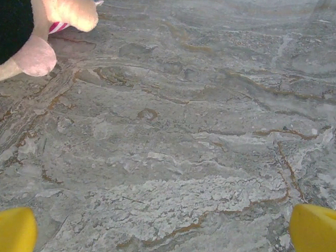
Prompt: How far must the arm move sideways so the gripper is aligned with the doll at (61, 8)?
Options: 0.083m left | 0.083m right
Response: 0.083m left

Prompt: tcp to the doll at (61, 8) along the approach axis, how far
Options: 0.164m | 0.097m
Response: 0.164m

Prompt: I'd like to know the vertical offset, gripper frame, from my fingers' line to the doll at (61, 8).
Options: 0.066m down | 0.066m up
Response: 0.066m up

